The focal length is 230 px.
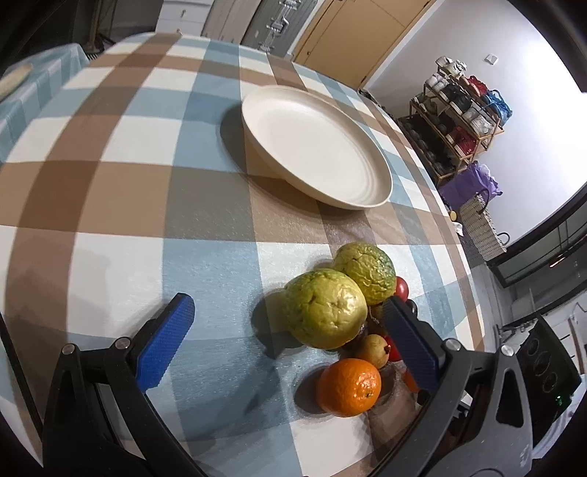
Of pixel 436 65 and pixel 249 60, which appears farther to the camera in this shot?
pixel 436 65

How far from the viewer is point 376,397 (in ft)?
0.34

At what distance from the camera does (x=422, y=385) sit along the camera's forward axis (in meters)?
0.06

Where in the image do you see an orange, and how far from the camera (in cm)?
[347,387], 10.2 cm

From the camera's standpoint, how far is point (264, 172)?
20.0cm

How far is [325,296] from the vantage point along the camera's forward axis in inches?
4.38

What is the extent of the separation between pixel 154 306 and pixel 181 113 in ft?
0.61

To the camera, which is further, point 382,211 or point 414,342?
point 382,211

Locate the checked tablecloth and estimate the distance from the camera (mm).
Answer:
[146,220], 129 mm

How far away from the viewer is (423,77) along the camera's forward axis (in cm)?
150.0

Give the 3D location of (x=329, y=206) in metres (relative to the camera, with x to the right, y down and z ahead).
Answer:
(0.040, -0.023, 0.216)

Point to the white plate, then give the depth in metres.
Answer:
[381, 191], 0.249 metres

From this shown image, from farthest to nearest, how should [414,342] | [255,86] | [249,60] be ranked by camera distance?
[249,60] > [255,86] > [414,342]

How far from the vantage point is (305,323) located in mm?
110

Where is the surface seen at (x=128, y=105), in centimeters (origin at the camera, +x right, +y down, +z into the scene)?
(-16.6, -12.9, 16.4)

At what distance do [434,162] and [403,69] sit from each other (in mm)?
1263

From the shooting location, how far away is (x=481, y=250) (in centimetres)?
84.3

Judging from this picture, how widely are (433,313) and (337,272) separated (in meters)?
0.19

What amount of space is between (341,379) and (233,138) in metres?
0.22

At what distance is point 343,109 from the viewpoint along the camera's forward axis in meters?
0.38
